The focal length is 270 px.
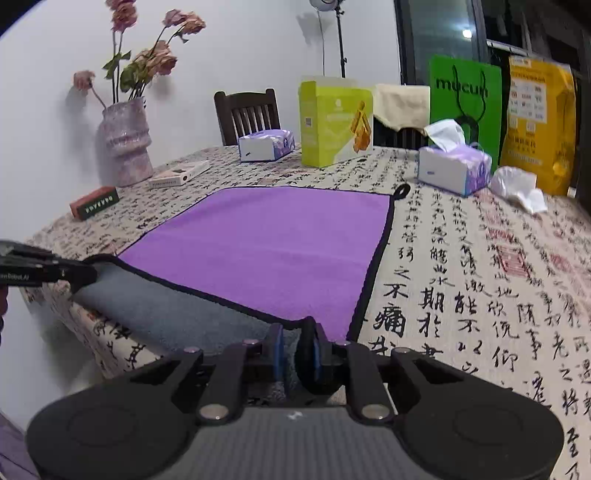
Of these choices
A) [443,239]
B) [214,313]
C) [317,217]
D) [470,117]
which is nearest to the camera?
[214,313]

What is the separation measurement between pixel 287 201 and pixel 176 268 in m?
0.18

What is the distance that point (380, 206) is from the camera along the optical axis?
0.33 metres

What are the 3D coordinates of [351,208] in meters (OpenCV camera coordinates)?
(0.067, -0.071, 0.330)

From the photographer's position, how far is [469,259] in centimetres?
22.9

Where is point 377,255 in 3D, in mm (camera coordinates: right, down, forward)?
(73, -9, 241)

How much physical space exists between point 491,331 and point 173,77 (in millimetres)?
1080

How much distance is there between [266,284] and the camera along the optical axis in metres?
0.22

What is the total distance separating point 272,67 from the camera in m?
1.20

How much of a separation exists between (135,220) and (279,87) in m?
1.30

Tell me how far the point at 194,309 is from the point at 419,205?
30.8cm

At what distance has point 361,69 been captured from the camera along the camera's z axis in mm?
1503

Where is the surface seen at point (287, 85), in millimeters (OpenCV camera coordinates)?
(-57, -1057, 1353)

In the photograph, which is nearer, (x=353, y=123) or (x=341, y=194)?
(x=341, y=194)

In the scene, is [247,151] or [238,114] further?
[238,114]

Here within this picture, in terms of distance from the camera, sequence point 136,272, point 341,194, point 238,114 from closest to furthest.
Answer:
point 136,272, point 341,194, point 238,114

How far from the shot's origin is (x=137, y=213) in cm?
41.7

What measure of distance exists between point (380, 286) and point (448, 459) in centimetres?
17.8

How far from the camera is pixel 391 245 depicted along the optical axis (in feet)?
0.85

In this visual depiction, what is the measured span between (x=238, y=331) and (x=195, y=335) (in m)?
0.03

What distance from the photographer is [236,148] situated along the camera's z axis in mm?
846

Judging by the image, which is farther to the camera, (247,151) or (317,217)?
(247,151)

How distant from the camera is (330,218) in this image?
310 millimetres
